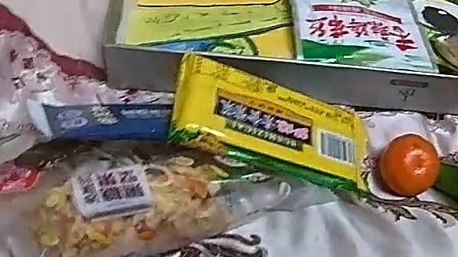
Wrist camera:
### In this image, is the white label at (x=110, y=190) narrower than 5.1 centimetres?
yep

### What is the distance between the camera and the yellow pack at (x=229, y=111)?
Looks like 28.0 centimetres.

